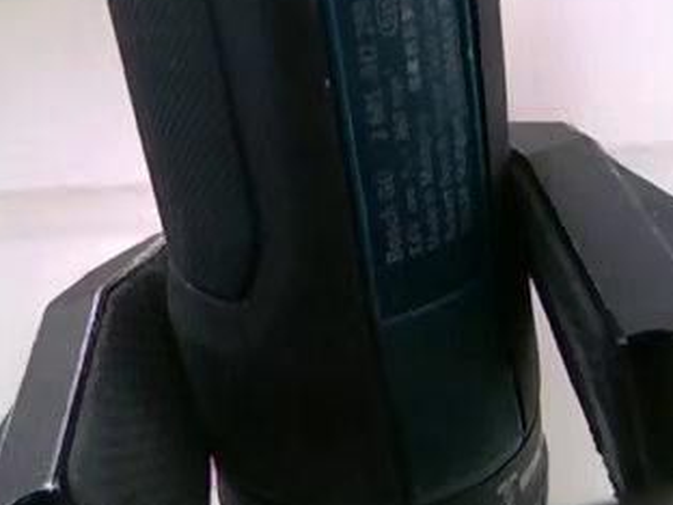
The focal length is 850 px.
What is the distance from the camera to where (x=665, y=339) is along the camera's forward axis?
0.200 ft

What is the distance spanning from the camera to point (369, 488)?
0.08 m

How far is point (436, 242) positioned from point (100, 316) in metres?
0.03

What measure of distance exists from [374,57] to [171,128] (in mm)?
17

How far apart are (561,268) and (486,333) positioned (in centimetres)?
1.2

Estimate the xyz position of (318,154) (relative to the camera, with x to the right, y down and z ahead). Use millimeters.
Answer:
(-1, -7, 63)

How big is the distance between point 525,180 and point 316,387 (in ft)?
0.08

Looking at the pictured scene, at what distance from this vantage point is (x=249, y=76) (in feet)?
0.20

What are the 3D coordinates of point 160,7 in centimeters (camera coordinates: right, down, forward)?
(-1.3, -1.8, 6.0)

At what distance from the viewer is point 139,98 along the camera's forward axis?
6.5 cm

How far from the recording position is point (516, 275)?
79 millimetres

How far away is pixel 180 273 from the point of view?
0.238 ft

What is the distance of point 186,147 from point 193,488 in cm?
3.4

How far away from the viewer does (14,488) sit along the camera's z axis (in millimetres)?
61

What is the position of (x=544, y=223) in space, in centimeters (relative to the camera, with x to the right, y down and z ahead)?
(1.7, -0.2, 6.9)

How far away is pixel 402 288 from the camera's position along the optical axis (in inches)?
2.73

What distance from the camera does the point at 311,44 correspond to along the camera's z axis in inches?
2.33

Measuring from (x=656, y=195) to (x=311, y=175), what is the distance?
0.097 ft
